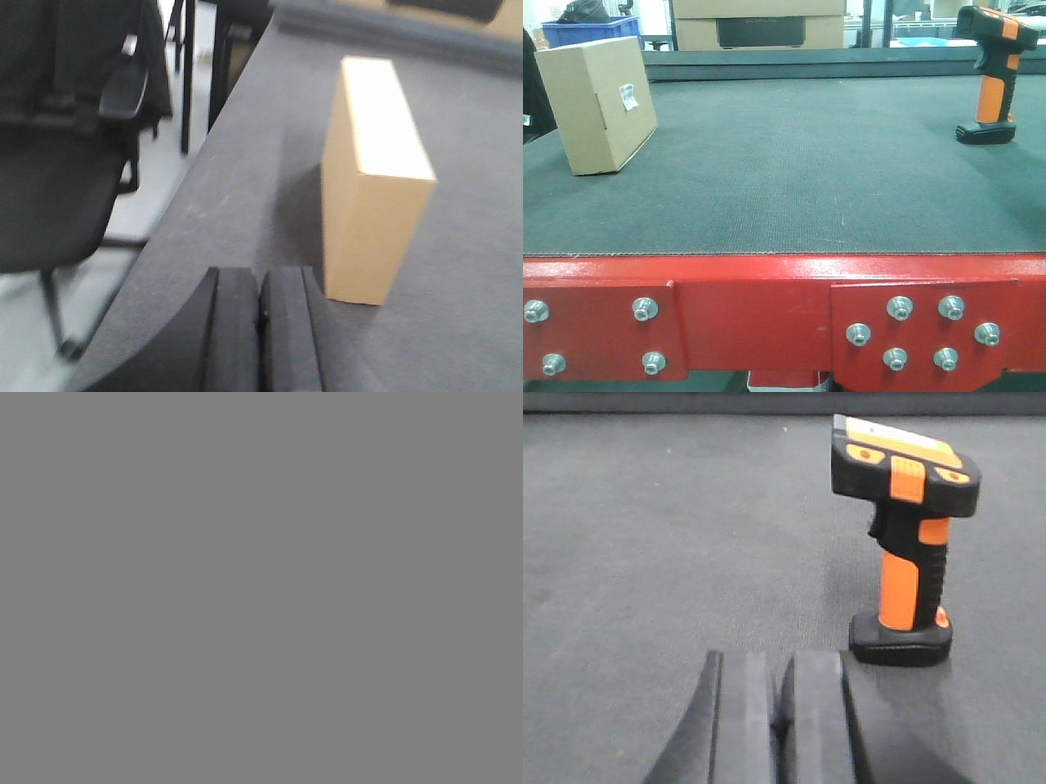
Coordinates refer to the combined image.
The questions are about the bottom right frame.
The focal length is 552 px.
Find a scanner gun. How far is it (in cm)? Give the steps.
Pixel: (906, 552)
Edges: (898, 666), (907, 431)
Span in pixels = √((907 − 898)² + (666 − 431)²) = 235 px
Physical span ≈ 17.6 cm
Depth = focal length × physical span / span in pixels = 552 × 17.6 / 235 = 41.3 cm
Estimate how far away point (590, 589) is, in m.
0.534
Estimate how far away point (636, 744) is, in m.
0.373
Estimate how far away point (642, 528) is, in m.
0.636
